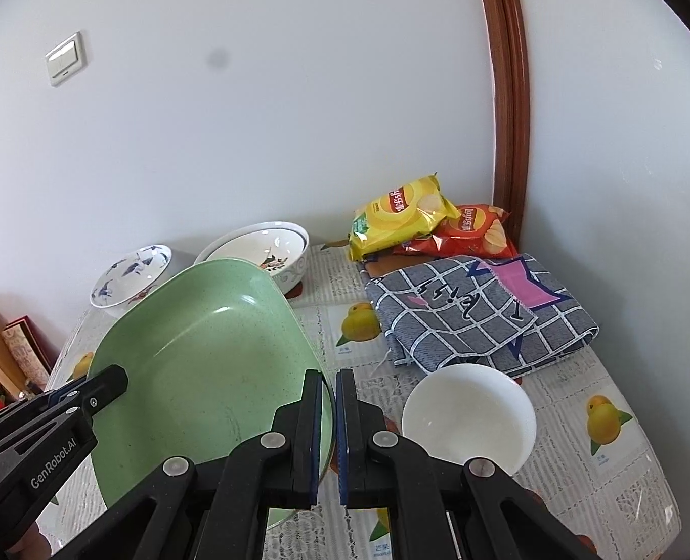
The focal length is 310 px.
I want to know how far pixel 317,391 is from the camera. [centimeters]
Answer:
10.2
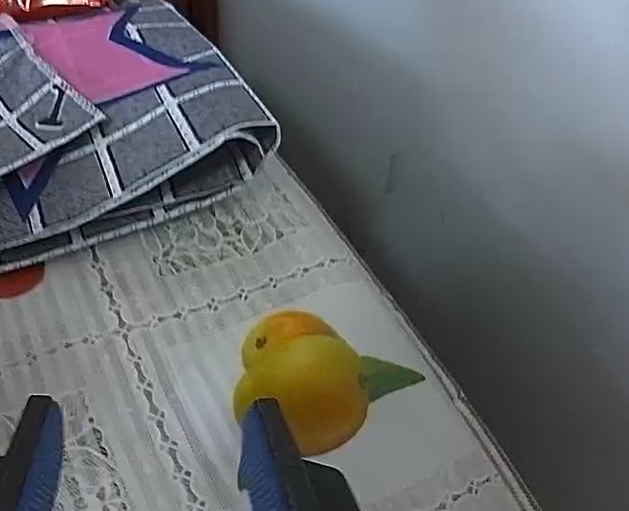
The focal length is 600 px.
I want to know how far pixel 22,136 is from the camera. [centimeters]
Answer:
26.3
